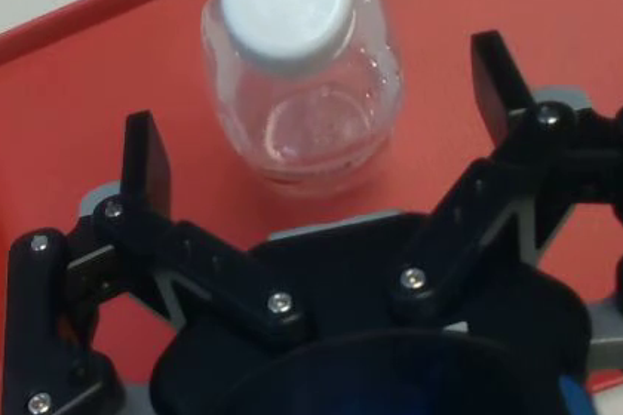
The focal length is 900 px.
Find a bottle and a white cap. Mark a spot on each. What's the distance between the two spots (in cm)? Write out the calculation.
Bottle: pixel (300, 55), depth ~ 21.6 cm
White cap: pixel (287, 6), depth ~ 21.5 cm
Offset in the image plane ~ 1.2 cm
Depth offset = 21.6 - 21.5 = 0.1 cm
Distance = sqrt(offset in the image plane**2 + depth offset**2) = sqrt(1.2**2 + 0.1**2) = 1.2 cm
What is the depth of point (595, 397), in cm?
41.7
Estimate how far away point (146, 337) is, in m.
0.45
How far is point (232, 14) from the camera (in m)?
0.22
